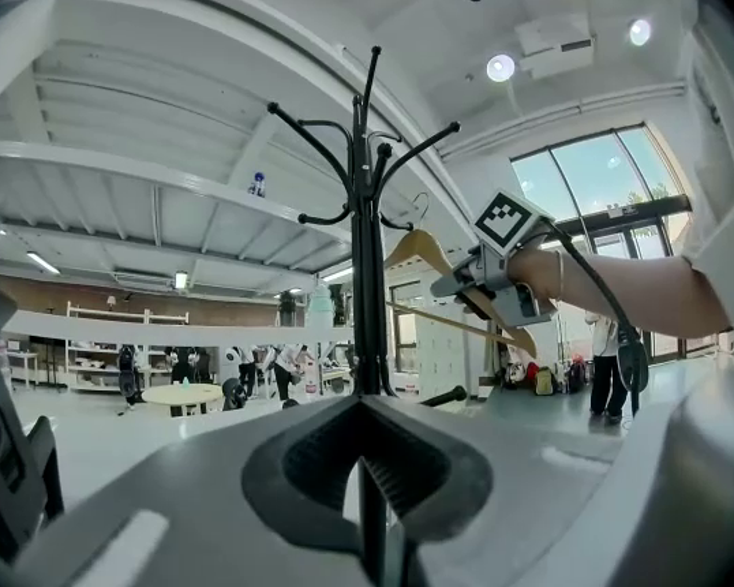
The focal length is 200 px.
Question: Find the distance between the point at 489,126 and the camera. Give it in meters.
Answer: 3.108 m

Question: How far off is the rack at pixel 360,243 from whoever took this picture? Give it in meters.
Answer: 0.324 m

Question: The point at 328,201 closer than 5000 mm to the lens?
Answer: yes

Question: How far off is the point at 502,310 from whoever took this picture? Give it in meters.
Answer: 0.240 m

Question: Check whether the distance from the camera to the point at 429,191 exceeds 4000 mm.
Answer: no

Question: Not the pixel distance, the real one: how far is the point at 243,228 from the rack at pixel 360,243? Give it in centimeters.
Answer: 64.1 cm

